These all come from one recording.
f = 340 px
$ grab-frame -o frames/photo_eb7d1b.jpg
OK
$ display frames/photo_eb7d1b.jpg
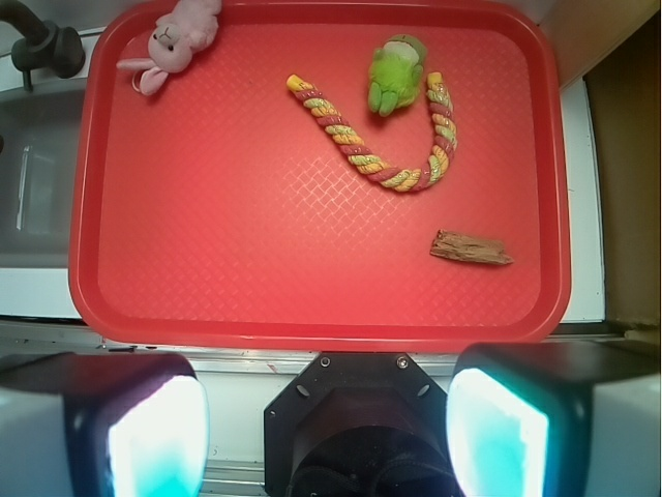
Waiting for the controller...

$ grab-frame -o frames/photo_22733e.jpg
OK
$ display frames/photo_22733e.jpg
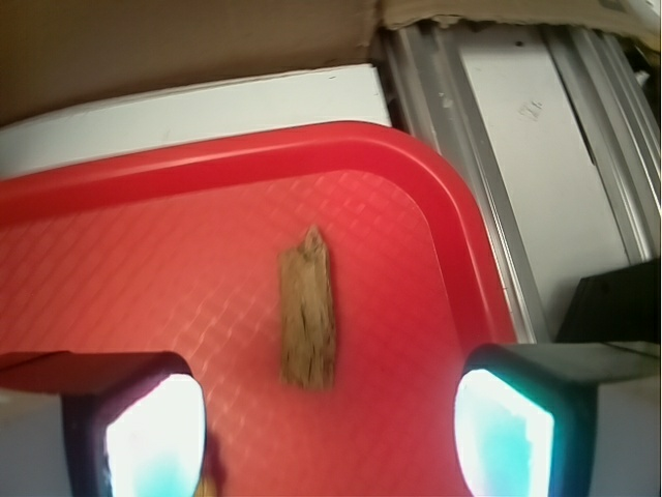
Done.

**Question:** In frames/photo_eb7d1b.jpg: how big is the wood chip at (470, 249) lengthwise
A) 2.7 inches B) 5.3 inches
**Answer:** A

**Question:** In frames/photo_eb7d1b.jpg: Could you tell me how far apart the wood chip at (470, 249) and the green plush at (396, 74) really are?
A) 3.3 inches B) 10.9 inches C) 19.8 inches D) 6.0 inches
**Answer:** D

